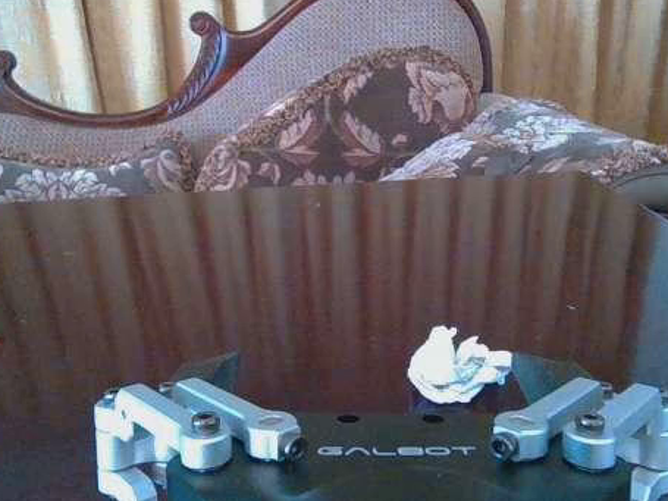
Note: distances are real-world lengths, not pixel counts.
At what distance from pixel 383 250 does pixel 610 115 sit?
2.25 m

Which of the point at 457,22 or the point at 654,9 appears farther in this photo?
the point at 654,9

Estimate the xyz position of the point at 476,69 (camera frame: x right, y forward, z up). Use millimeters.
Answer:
(407, 1612, 517)

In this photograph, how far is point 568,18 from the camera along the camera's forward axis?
2.14 meters

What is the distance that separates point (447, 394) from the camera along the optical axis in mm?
244

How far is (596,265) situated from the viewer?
363 mm

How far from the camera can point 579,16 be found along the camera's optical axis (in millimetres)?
2109

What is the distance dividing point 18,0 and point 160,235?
2027 mm

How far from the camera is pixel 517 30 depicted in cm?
214.1

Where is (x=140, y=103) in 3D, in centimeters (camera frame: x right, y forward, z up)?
(-72.6, 215.2, 55.3)

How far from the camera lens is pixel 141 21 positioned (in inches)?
79.93

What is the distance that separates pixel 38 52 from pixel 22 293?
6.780ft

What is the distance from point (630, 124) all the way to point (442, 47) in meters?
1.19

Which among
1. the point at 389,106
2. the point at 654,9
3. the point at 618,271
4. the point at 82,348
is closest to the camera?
the point at 82,348

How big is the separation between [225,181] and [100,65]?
1.02m

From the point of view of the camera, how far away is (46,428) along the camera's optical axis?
0.24 metres

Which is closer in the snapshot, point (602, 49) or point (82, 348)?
point (82, 348)

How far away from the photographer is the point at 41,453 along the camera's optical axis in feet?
0.74

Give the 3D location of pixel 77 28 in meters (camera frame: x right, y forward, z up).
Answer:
(-0.898, 1.996, 0.777)

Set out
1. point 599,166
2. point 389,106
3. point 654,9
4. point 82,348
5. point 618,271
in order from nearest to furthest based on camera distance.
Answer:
point 82,348, point 618,271, point 599,166, point 389,106, point 654,9

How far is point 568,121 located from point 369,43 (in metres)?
0.60

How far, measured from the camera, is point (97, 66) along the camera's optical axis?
2077 millimetres

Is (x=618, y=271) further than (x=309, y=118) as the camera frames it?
No
